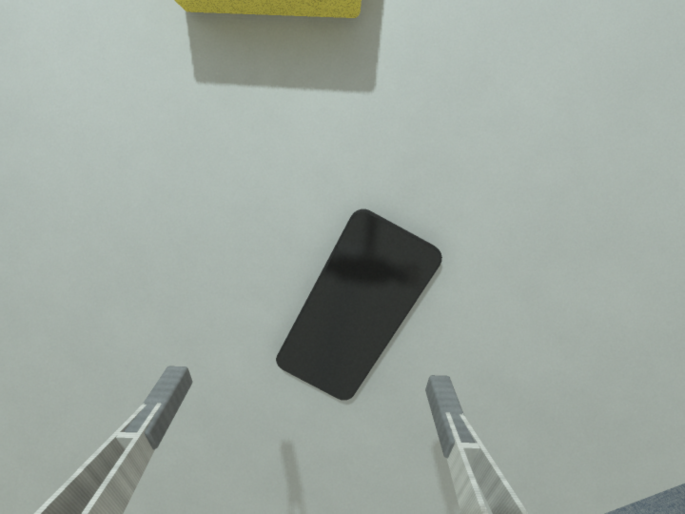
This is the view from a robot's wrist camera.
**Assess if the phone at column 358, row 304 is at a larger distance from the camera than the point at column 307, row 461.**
nope

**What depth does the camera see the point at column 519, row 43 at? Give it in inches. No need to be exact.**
6 inches

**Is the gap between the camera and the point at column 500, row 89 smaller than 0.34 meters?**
yep

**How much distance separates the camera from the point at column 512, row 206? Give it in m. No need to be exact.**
0.18 meters

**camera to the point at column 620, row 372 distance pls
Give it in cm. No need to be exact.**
20 centimeters

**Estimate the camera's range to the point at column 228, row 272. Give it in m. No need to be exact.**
0.21 meters

